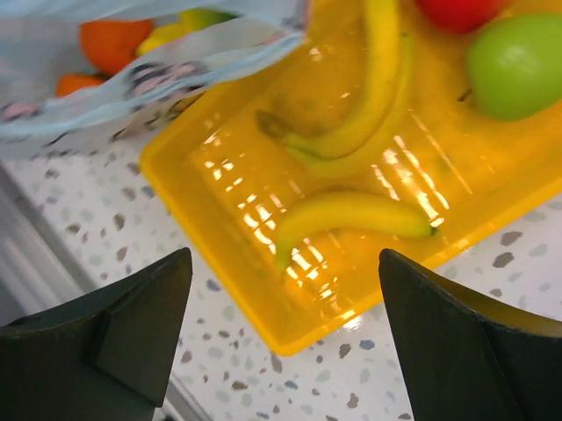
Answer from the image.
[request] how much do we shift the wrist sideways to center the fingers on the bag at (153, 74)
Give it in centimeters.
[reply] Just about 7.1 cm to the left.
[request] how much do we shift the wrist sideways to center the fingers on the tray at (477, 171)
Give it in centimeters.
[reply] Just about 18.4 cm to the right.
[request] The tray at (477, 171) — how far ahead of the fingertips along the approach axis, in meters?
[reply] 0.163 m ahead.
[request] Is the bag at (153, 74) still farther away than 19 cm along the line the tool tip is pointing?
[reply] nope
